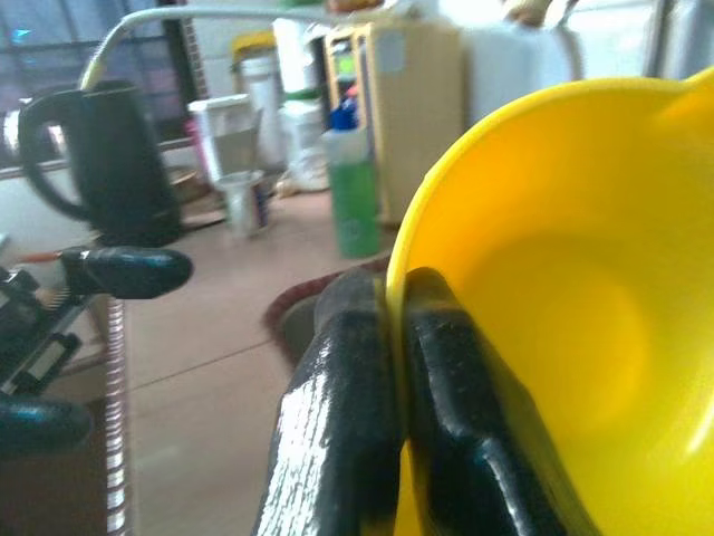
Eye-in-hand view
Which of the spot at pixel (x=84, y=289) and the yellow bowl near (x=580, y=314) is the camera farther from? The spot at pixel (x=84, y=289)
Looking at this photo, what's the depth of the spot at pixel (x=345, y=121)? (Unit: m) 0.561 metres
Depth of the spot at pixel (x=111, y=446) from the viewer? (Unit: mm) 359 millimetres
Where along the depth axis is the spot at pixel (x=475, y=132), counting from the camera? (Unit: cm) 8.3 centimetres
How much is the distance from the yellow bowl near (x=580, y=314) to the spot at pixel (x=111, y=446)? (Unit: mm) 370 millimetres
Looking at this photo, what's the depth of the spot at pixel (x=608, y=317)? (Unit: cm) 13.8 centimetres
